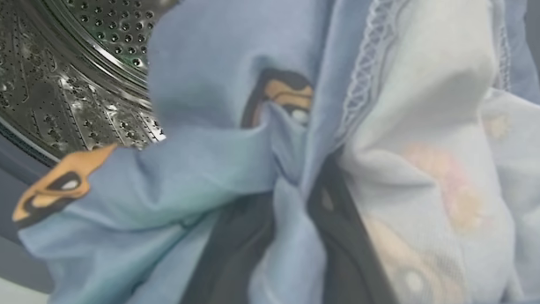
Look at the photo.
range to the garment near 283,55: 77 mm
the spot at 459,255 camera range: 82 mm
depth of the spot at 336,7: 78 mm
the spot at 454,294 range from camera: 82 mm
